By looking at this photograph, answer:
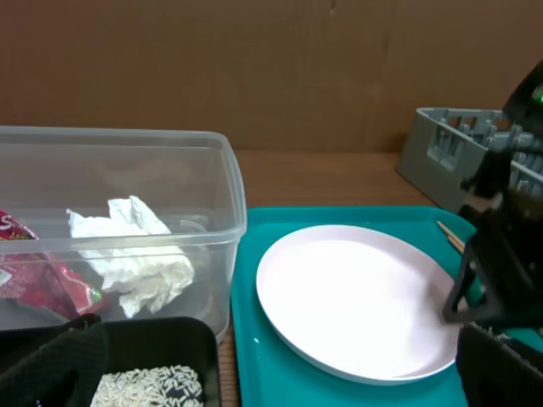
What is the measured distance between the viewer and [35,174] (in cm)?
36.5

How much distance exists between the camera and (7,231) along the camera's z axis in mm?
303

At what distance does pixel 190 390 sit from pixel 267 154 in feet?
1.398

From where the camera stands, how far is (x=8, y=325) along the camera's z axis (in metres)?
0.236

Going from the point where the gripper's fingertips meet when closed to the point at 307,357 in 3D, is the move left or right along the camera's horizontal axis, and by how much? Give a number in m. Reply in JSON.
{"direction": "right", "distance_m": 0.024}

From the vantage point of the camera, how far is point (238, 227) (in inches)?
9.34

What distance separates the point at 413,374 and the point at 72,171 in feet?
1.167

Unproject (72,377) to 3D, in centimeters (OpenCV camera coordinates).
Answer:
(-4.4, 3.9, 8.2)

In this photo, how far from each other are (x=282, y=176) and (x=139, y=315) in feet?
1.058

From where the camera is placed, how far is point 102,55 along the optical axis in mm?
521

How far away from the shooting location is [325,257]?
1.229 feet

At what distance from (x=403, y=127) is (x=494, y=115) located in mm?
153

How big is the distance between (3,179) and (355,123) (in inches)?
19.78

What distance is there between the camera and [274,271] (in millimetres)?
338

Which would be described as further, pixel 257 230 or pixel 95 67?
pixel 95 67

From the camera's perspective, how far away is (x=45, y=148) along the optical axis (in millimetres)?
355

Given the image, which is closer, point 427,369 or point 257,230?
point 427,369

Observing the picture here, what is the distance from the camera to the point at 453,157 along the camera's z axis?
0.497 metres

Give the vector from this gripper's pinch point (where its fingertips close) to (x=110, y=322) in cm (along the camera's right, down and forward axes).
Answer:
(-10.7, 4.4, 14.6)

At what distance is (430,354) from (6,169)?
41.4 centimetres

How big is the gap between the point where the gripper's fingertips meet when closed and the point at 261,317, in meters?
0.223

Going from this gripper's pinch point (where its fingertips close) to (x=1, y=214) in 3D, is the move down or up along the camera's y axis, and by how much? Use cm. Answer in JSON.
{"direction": "up", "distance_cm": 2.5}

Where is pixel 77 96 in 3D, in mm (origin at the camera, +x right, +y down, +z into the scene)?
(-283, -156, 544)

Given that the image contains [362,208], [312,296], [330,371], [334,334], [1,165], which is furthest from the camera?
[362,208]

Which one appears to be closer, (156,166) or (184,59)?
(156,166)

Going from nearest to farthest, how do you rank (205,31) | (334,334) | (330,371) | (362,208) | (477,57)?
(330,371) < (334,334) < (362,208) < (205,31) < (477,57)

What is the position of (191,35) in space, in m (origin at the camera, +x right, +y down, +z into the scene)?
(-0.112, -0.238, 0.523)
